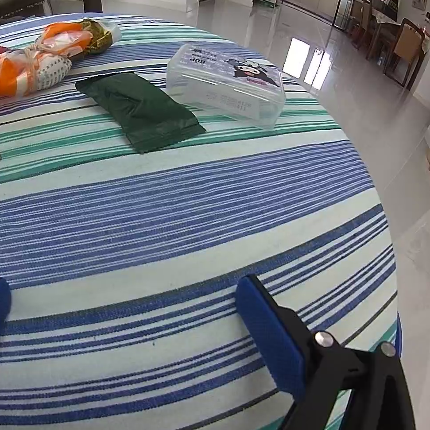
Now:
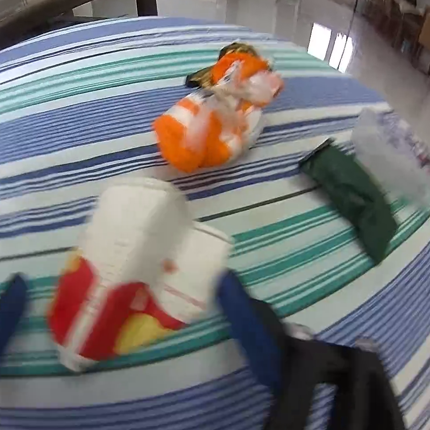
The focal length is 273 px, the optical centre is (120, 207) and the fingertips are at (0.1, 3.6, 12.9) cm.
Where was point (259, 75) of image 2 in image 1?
[66, 34]
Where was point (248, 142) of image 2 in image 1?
[41, 77]
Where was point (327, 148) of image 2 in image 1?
[115, 74]
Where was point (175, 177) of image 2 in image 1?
out of view
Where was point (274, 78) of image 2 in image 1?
[80, 34]
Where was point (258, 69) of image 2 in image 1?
[66, 30]
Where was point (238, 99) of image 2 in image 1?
[40, 50]
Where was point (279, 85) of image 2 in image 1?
[83, 39]
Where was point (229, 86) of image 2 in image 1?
[37, 43]
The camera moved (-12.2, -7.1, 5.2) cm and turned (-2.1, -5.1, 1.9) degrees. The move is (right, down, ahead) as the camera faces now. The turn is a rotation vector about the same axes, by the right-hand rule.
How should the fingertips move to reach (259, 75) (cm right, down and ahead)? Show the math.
In image 1: (66, 34)
Lens distortion: too large to triangulate
Depth by eye: about 13.9 cm
Right of the camera: about 8.6 cm
Down from the camera: about -8.2 cm
Offset = (right, down, depth) - fingertips = (8.6, -8.2, 13.9) - (0.1, 3.6, 12.9) = (8.5, -11.8, 1.0) cm
Between the fingers? no
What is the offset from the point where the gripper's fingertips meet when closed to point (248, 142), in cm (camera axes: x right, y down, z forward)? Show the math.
In image 1: (41, 77)
Lens distortion: too large to triangulate
Depth by eye: about 13.7 cm
Right of the camera: about 7.1 cm
Down from the camera: about -3.6 cm
Offset = (right, down, depth) - fingertips = (7.1, -3.6, 13.7) - (0.1, 3.6, 12.9) = (7.0, -7.2, 0.8) cm
Between the fingers? no
